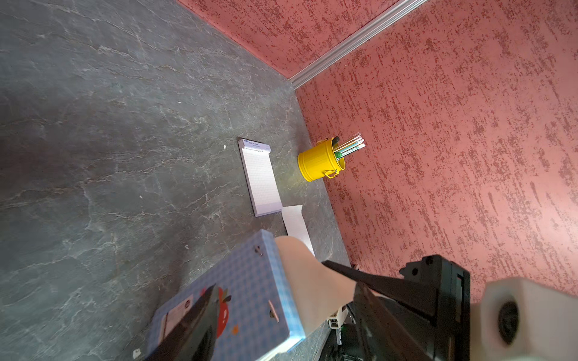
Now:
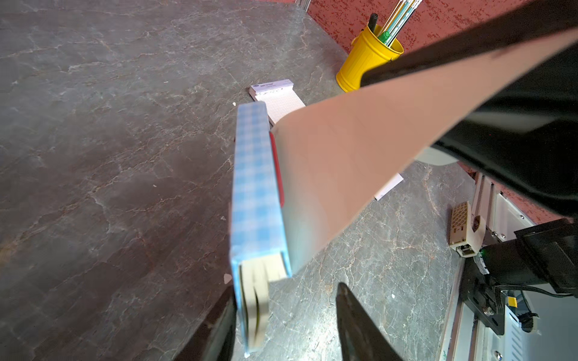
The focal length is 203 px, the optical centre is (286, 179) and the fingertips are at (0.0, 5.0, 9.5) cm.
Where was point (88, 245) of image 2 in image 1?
[63, 235]
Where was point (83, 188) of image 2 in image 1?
[76, 176]
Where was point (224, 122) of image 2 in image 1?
[212, 160]
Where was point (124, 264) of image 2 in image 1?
[91, 265]
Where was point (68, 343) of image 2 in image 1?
[13, 333]
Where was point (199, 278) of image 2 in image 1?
[152, 296]
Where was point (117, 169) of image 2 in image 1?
[113, 169]
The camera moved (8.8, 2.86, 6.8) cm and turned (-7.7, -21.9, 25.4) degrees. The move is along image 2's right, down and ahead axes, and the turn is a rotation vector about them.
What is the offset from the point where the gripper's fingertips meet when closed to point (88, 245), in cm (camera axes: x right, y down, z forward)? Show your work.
Match in image 1: (63, 235)
Lens distortion: small
With the camera's turn undone = (63, 235) rotated by (7.7, 21.9, -25.4) degrees = (217, 249)
Disparity in x = 217 - 88 = 129 px
Pixels from centre = 217 - 286 = -69 px
Depth = (focal length * move right - pixels from centre * move ahead) / disparity = (203 * 8.8 - (-69) * 6.8) / 129 = (1786.4 - (-469.2)) / 129 = 2255.6 / 129 = 17.5 cm
Right of the camera ~ -17.2 cm
Down from the camera ~ 5.3 cm
From the fingertips = (right, down, depth) - fingertips = (-17.2, 5.3, 17.5) - (0.0, 5.0, 9.5) = (-17.2, 0.3, 8.0) cm
Between the fingers? no
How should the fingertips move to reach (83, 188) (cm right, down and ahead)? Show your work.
Match in image 1: (76, 176)
Lens distortion: small
With the camera's turn undone = (76, 176) rotated by (7.7, 21.9, -25.4) degrees = (203, 207)
Disparity in x = 203 - 83 = 120 px
Pixels from centre = 203 - 286 = -83 px
Depth = (focal length * move right - pixels from centre * move ahead) / disparity = (203 * 8.8 - (-83) * 6.8) / 120 = (1786.4 - (-564.4)) / 120 = 2350.8 / 120 = 19.6 cm
Right of the camera = (x - centre x) * depth / focal length = (83 - 286) * 19.6 / 203 = -19.6 cm
Down from the camera = (y - centre y) * depth / focal length = (188 - 179) * 19.6 / 203 = 0.9 cm
From the fingertips = (right, down, depth) - fingertips = (-19.6, 0.9, 19.6) - (0.0, 5.0, 9.5) = (-19.6, -4.1, 10.1) cm
Between the fingers? no
